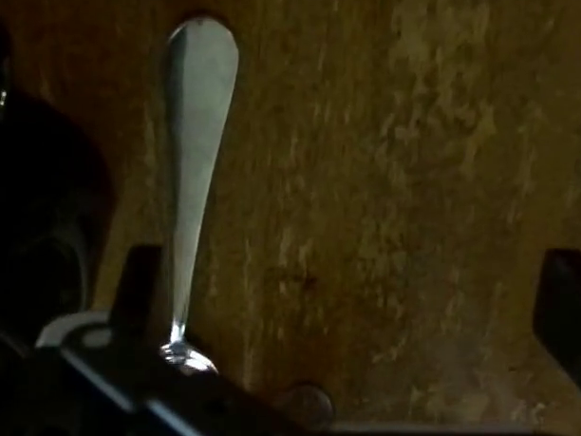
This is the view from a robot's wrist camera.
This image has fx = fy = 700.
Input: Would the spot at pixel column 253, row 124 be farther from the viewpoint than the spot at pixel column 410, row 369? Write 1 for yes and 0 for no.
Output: 0
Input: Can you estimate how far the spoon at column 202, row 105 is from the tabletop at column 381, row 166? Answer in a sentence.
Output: Going straight from the tabletop at column 381, row 166 to the spoon at column 202, row 105 covers 65 millimeters.
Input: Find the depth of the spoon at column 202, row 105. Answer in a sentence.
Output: The range from the camera to the spoon at column 202, row 105 is 224 millimeters.
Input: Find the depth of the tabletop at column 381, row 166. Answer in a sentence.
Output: Along the camera's viewing axis, the tabletop at column 381, row 166 is 244 millimeters out.
